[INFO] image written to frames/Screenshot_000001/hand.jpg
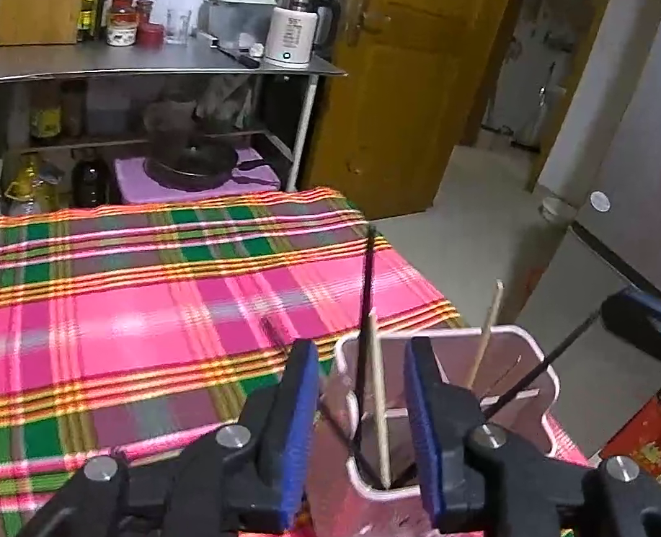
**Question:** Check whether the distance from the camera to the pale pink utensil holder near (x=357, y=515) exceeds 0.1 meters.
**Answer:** Yes.

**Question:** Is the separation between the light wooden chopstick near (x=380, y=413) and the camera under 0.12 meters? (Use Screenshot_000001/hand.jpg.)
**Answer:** No.

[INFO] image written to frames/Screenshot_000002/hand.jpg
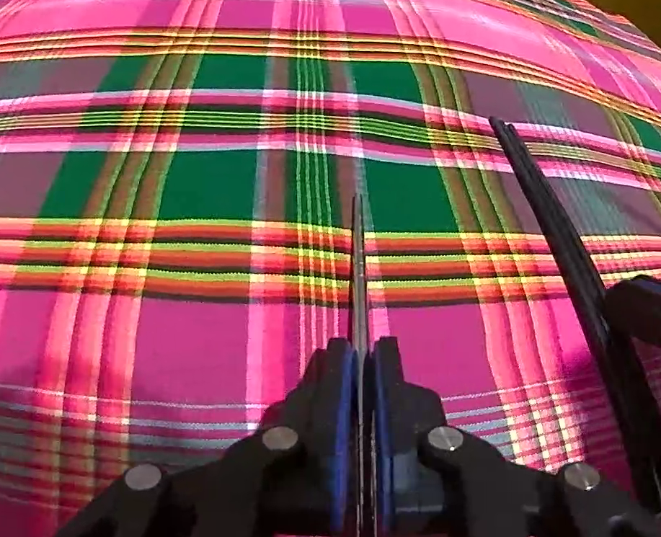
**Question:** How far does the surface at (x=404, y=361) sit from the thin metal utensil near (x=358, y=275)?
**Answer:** Roughly 0.032 meters.

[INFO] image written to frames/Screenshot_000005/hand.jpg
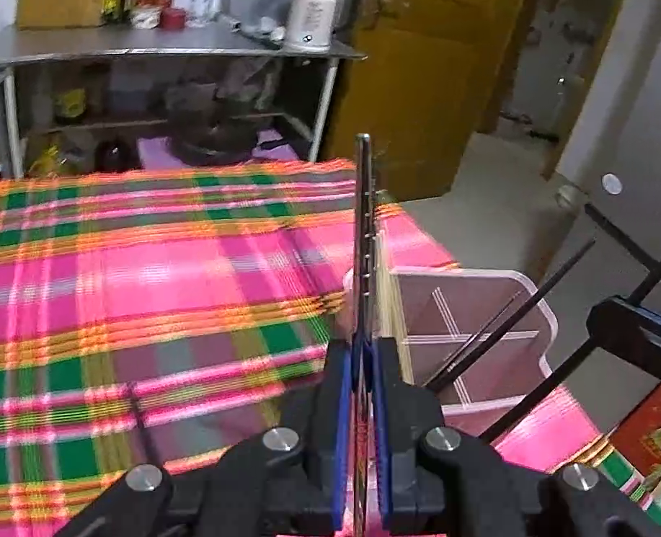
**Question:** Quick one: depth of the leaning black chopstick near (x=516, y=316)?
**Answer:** Roughly 0.257 meters.

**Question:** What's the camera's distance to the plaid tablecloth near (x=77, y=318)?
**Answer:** Roughly 0.362 meters.

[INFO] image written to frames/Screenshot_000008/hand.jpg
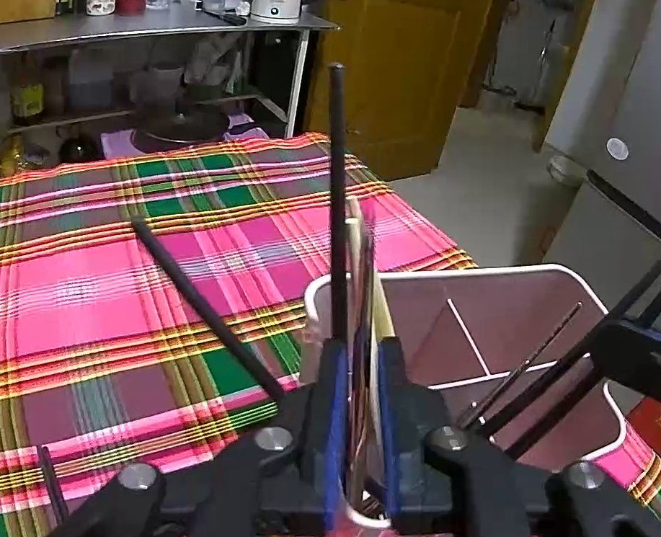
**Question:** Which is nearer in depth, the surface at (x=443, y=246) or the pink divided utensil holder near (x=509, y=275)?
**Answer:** The pink divided utensil holder near (x=509, y=275).

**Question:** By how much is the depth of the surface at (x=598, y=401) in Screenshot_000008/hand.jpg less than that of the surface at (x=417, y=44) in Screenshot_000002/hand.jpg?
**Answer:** 0.042 meters.

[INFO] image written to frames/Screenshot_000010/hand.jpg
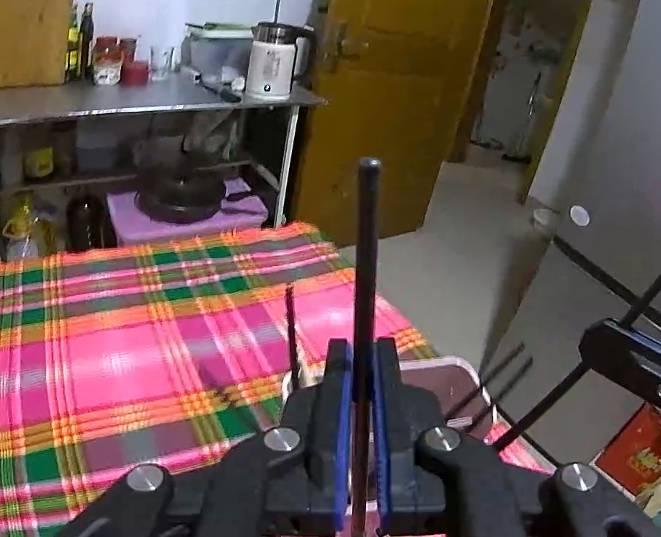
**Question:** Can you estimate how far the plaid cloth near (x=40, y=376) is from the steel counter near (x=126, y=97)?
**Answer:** Roughly 1.003 meters.

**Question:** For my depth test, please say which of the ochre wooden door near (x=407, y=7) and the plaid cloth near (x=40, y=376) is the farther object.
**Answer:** The ochre wooden door.

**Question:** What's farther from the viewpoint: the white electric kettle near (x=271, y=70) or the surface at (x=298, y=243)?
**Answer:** The white electric kettle near (x=271, y=70).

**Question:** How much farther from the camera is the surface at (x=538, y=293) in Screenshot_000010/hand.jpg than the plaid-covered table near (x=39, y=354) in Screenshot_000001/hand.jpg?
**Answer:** 0.828 meters.

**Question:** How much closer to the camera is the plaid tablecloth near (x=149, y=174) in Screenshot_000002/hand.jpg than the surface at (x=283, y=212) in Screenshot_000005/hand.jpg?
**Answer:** 0.421 meters.

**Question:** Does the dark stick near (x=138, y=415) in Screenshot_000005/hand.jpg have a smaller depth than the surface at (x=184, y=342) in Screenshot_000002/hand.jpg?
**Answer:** No.

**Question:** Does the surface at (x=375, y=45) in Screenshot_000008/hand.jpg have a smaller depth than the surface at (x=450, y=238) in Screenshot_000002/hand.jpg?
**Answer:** No.

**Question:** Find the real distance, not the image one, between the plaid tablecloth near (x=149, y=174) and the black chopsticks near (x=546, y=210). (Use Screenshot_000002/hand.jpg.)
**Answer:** Roughly 0.163 meters.

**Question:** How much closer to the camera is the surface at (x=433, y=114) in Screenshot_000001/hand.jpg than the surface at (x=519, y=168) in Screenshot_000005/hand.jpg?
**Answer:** 1.033 meters.

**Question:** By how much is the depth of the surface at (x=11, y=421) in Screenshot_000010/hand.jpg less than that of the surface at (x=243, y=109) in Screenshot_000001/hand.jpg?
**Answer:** 1.212 meters.

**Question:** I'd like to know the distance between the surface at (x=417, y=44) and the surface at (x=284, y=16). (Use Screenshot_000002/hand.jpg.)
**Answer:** Roughly 0.083 meters.

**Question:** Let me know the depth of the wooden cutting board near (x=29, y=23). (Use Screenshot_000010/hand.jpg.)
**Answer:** Roughly 1.020 meters.

